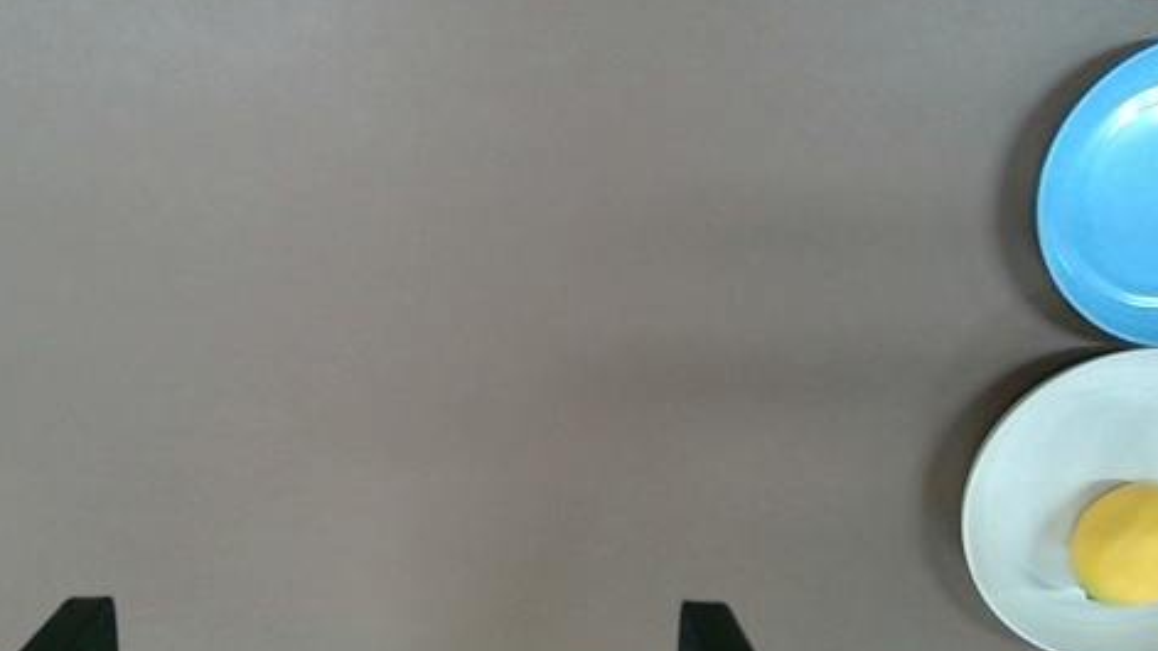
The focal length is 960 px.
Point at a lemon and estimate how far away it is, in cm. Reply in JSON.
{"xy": [1139, 544], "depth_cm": 61.2}
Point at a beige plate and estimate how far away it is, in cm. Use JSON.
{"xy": [1028, 482], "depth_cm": 64.1}
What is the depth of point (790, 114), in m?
0.61
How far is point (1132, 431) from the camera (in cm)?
62.9
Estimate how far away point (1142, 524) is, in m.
0.61
